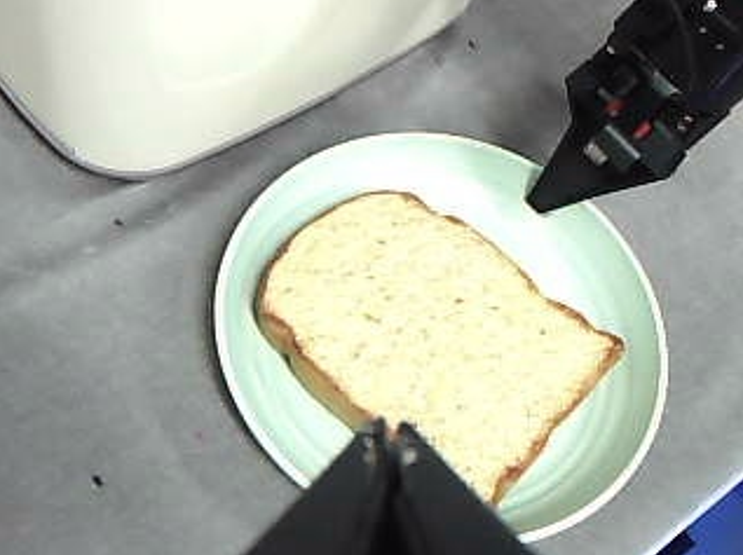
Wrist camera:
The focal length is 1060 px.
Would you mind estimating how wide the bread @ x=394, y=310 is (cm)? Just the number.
14.0
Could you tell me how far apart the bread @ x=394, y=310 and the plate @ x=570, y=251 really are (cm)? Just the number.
9.8
